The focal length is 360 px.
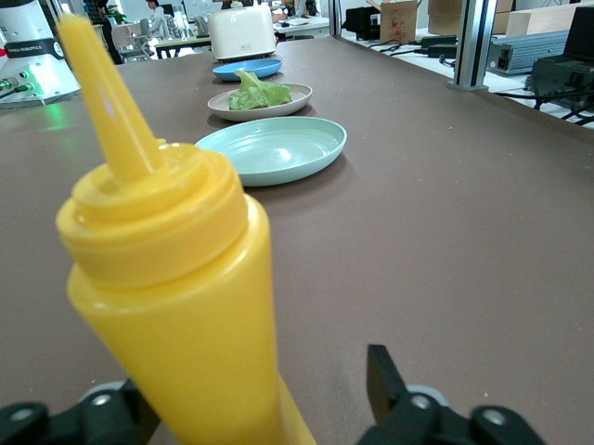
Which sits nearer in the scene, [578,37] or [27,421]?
[27,421]

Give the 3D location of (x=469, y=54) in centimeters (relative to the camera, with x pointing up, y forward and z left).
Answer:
(30.4, 63.7, -30.3)

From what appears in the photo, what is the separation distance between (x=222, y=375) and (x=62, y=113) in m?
0.99

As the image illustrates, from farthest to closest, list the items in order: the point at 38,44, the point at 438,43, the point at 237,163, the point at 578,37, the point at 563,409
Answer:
the point at 438,43 → the point at 38,44 → the point at 578,37 → the point at 237,163 → the point at 563,409

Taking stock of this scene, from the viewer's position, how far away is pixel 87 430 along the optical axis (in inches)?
3.71

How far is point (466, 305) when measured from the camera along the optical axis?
23.2 cm

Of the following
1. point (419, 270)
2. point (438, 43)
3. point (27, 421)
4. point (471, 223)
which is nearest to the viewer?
point (27, 421)

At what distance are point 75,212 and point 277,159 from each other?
1.299 ft

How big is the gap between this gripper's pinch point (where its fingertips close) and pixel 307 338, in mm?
62

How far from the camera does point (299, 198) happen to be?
37.5 centimetres

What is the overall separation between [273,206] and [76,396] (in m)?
0.23

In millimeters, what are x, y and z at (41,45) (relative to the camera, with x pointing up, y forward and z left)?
(482, 962, 698)

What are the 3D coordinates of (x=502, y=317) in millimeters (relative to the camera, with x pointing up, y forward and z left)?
(-58, 221, -126)

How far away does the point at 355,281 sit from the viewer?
0.26 meters

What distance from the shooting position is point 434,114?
56.8 cm

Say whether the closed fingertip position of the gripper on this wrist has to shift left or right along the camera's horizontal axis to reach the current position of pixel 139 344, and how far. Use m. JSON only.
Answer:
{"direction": "left", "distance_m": 0.020}

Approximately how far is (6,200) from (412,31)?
1319 mm

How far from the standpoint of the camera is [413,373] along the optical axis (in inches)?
7.69

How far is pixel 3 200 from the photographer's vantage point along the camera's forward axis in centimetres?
44.8

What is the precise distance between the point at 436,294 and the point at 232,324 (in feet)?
0.67

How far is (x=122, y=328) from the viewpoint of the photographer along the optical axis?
6.7 cm

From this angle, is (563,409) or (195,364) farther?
(563,409)

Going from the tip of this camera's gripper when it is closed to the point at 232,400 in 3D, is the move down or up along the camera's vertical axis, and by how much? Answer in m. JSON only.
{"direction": "up", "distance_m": 0.018}

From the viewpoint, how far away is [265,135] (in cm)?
53.0

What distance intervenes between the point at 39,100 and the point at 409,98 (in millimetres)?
967

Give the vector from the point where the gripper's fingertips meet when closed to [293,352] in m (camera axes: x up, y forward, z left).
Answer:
(-0.017, 0.051, -0.007)

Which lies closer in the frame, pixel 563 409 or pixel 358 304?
pixel 563 409
